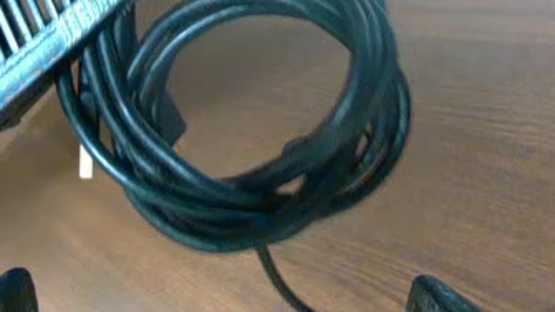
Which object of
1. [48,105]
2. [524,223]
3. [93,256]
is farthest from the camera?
[48,105]

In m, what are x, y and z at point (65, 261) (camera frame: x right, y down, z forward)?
(-0.263, 0.130, 0.655)

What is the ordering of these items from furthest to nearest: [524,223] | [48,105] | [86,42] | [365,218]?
1. [48,105]
2. [365,218]
3. [524,223]
4. [86,42]

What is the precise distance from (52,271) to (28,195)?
184 mm

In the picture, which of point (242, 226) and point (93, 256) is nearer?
point (242, 226)

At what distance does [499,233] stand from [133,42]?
34.1 cm

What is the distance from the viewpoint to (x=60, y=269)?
0.653 metres

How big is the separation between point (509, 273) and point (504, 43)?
22.6cm

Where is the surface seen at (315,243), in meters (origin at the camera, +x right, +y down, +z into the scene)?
(0.032, 0.077, 0.495)

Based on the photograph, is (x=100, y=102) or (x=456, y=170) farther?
(x=456, y=170)

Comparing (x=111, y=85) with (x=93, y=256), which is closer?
(x=111, y=85)

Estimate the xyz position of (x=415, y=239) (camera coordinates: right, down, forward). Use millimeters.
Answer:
(108, 66, 451)

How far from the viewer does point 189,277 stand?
54.4 cm

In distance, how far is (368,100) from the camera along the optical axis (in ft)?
0.543

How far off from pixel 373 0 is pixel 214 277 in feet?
1.334

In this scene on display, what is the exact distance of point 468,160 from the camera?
47.0 cm

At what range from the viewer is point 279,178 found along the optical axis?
170 mm

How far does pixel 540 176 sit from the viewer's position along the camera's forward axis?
43.1 cm

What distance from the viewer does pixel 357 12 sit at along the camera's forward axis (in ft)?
0.549

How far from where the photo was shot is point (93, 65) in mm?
165

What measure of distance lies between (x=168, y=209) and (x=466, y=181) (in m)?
0.339

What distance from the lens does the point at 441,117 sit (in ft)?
1.668

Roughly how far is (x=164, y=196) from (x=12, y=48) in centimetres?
6.5
